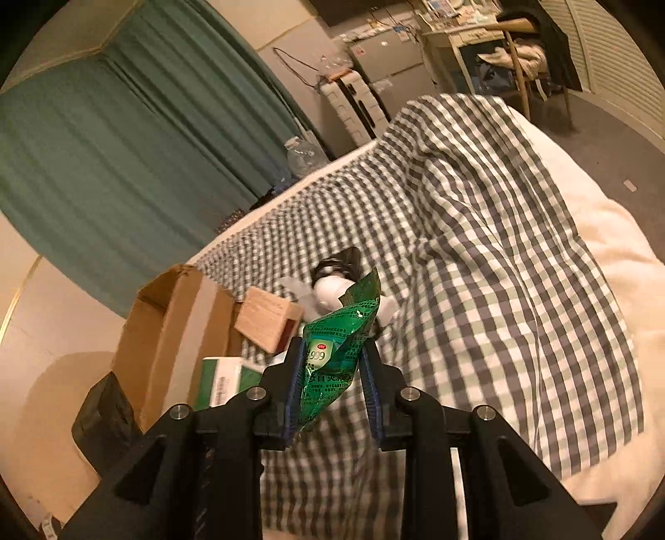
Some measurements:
The spot at pixel (x=282, y=214) is less than 900mm from camera, true? Answer: Yes.
How far is the spot at pixel (x=412, y=256) from where the picture was taken? Answer: About 291mm.
How much distance separates the camera from the spot at pixel (x=530, y=385)? Answer: About 129mm.
Measure how far the spot at pixel (x=412, y=256) and the spot at pixel (x=282, y=214) are from each other. Answer: About 309mm.
camera to the spot at pixel (x=180, y=244) longer than camera to the spot at pixel (x=178, y=308)? Answer: Yes.
If you measured straight from the spot at pixel (x=180, y=244) to the spot at pixel (x=530, y=385) with a ruler, what would you get? Answer: About 1733mm.
Give me the range from the camera to the spot at pixel (x=426, y=299). Answer: About 224mm.
the camera and the spot at pixel (x=126, y=383) less than 280mm apart? Answer: No.
